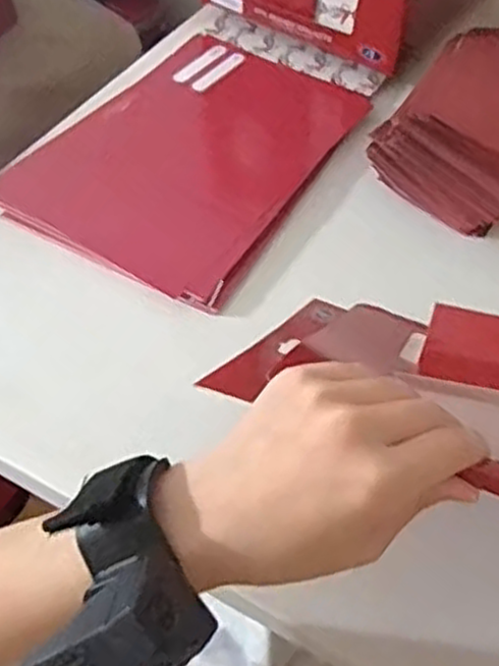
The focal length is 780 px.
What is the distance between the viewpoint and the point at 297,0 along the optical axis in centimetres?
71.4

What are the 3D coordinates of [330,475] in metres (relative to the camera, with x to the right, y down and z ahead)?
(0.028, 0.049, 0.272)

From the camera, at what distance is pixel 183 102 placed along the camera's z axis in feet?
2.128

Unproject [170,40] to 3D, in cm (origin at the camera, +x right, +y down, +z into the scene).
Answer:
(-7.1, -26.6, 68.8)

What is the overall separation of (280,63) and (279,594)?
46.1cm

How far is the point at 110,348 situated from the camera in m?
0.494

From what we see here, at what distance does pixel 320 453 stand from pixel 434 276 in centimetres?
30.3

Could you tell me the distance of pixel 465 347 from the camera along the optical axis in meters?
0.436

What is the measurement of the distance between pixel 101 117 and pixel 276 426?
40.2cm

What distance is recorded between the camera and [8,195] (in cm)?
56.8

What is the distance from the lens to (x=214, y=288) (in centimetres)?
50.8

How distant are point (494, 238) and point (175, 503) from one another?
0.358 m

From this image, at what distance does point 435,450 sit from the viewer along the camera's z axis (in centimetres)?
28.0

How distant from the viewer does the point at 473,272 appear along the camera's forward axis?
1.789ft

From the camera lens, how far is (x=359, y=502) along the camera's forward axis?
269mm

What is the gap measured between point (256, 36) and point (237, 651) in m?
0.524

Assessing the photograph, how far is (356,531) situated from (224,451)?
0.191 ft

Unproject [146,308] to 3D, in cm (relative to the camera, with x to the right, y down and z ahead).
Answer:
(-6.6, -1.7, 50.2)
